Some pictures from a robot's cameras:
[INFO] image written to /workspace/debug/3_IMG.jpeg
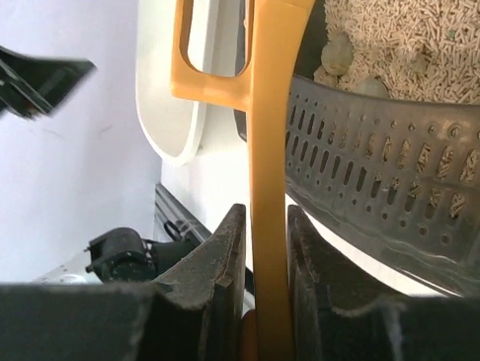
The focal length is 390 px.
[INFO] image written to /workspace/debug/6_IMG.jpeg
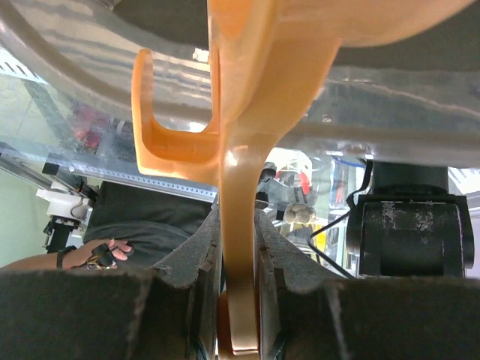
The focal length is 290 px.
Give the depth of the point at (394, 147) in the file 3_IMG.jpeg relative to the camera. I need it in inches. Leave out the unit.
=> 6.2
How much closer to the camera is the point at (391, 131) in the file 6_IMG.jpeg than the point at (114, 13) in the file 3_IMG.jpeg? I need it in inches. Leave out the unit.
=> 20.4
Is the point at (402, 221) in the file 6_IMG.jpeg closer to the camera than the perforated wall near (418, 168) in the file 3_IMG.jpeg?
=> No
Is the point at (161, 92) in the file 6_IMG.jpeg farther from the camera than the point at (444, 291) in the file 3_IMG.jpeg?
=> Yes
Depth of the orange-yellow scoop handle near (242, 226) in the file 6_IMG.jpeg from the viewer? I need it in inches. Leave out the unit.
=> 3.5
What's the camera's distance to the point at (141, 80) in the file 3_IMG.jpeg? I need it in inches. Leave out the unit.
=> 23.7
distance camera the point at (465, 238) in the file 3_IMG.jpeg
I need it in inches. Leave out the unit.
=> 4.9
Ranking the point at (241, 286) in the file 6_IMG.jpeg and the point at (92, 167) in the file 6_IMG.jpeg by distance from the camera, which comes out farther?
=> point at (92, 167) in the file 6_IMG.jpeg
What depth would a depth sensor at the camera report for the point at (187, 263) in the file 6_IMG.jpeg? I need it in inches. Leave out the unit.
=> 3.3
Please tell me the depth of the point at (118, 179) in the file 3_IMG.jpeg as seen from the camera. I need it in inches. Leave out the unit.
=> 34.3
